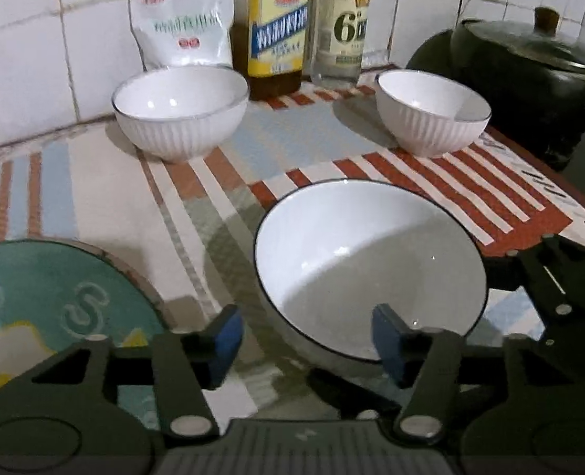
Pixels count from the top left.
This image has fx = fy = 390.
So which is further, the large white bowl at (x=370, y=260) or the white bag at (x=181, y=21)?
The white bag

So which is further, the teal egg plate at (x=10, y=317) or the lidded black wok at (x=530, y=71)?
The lidded black wok

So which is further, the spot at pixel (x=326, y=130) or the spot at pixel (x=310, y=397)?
The spot at pixel (x=326, y=130)

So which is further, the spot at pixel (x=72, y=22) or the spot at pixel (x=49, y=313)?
The spot at pixel (x=72, y=22)

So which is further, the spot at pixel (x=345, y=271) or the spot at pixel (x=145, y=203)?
The spot at pixel (x=145, y=203)

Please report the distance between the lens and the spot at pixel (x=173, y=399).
Approx. 70 mm

